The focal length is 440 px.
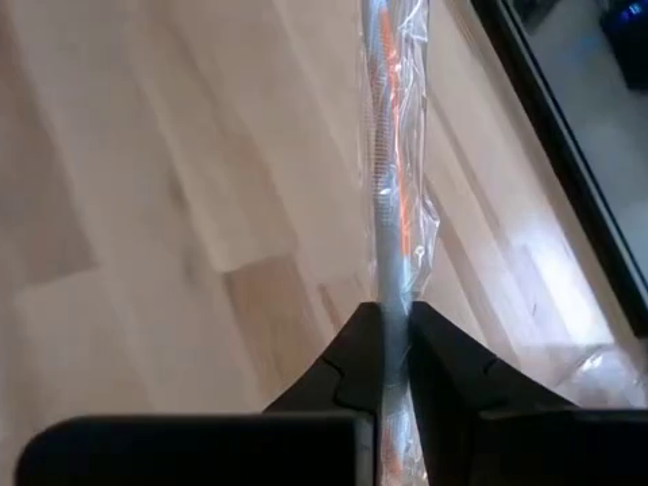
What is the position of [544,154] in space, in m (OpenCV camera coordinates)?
(0.179, -0.072, 0.341)

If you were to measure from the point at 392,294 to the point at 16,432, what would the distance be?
150mm

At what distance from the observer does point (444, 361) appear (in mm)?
71

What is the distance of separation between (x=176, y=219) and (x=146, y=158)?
3.2cm

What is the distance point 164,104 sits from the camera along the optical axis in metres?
0.221

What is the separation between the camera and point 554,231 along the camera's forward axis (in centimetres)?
31.8

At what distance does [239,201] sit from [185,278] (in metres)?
0.047

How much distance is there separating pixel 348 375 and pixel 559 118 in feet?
1.129

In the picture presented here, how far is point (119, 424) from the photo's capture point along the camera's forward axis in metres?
0.036

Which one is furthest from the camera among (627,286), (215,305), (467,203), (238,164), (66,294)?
(627,286)

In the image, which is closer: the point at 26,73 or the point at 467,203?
the point at 26,73

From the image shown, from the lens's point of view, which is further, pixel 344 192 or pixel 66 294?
pixel 344 192

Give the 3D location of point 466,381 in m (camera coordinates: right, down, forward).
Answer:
(0.021, 0.021, 0.064)

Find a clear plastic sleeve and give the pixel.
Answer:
[385,203]

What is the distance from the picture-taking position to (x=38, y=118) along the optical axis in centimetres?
19.6

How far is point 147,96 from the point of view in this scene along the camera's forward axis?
0.219 meters

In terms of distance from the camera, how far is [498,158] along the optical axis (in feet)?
1.033

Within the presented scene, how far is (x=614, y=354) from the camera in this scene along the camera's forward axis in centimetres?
29.9
